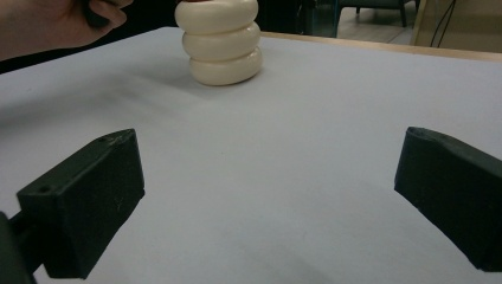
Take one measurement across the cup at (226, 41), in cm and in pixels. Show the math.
True size ≈ 9.6 cm
Endpoints: (183, 45), (260, 39)
Apparent size = sqrt((260 - 183)^2 + (45 - 39)^2) = 77 px
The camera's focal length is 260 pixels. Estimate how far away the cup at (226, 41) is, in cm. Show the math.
Distance = focal length * true size / apparent size = 260 * 9.6 / 77 = 32.4 cm
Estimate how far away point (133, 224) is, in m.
0.173
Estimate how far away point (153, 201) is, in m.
0.188
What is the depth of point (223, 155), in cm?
22.2
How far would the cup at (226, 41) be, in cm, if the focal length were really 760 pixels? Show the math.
Distance = focal length * true size / apparent size = 760 * 9.6 / 77 = 94.8 cm
